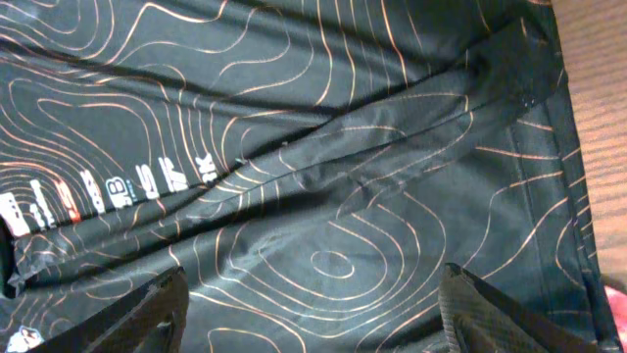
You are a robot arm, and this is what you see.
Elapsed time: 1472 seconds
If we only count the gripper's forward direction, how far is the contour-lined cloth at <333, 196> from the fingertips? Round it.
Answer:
Roughly 11 centimetres.
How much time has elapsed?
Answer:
1472 seconds
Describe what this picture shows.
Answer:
A wrinkled dark cloth printed with pale, wavy contour-like lines and some white lettering lies on a brown surface, with two dark gripper fingers at the bottom.
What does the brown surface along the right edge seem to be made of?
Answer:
It seems to be made of wood.
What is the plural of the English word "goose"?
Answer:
Geese
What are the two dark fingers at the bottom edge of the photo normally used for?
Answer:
Gripping and picking up objects
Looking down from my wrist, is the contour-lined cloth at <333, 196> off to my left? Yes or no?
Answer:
no
